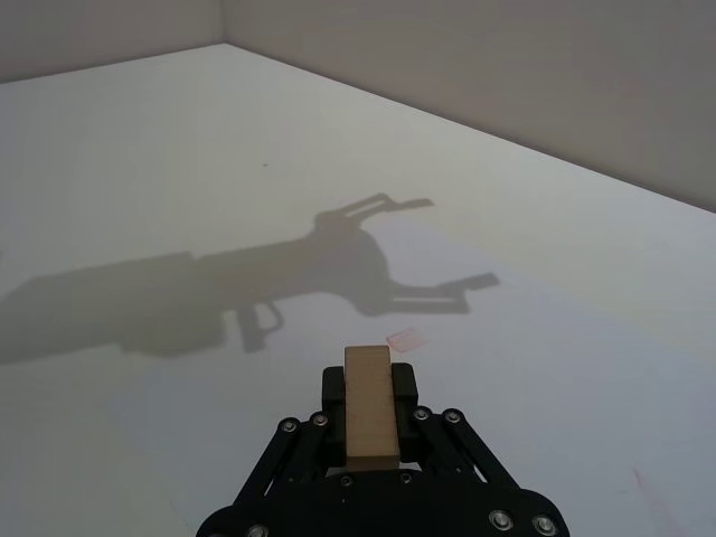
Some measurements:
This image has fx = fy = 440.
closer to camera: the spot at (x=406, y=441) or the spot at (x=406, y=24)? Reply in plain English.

The spot at (x=406, y=441) is in front.

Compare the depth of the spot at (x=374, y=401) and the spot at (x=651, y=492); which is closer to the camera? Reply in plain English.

The spot at (x=374, y=401) is nearer the lens.

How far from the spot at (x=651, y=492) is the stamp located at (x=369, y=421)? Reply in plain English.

The distance is about 15.0 centimetres.

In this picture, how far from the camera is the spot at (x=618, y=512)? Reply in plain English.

19.4 centimetres.

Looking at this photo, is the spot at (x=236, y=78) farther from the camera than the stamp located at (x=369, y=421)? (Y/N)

Y.

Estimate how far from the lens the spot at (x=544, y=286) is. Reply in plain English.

29.3 centimetres from the camera.

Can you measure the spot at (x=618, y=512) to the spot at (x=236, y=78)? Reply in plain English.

About 60.4 centimetres.

